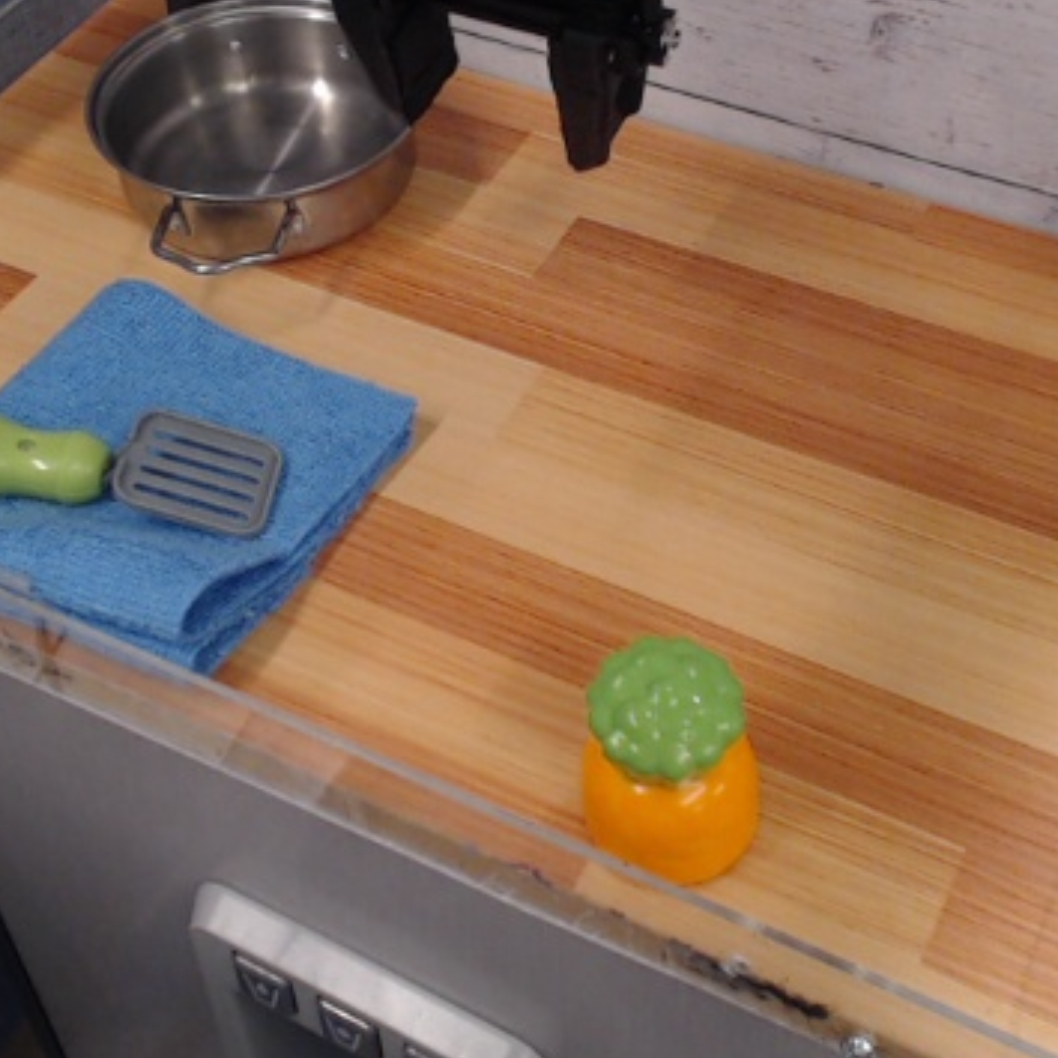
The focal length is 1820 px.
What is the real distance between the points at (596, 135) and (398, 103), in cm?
6.3
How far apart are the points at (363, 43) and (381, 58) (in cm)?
0.6
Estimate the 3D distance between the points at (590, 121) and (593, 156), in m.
0.015
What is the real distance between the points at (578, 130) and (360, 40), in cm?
6.3
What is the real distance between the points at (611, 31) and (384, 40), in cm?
6.8
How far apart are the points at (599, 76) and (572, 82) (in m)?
0.009
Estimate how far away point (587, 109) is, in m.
0.446
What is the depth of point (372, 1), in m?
0.456
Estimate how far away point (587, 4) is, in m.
0.429
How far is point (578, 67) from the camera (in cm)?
43.4
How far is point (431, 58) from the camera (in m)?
0.492
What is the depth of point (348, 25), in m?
0.467
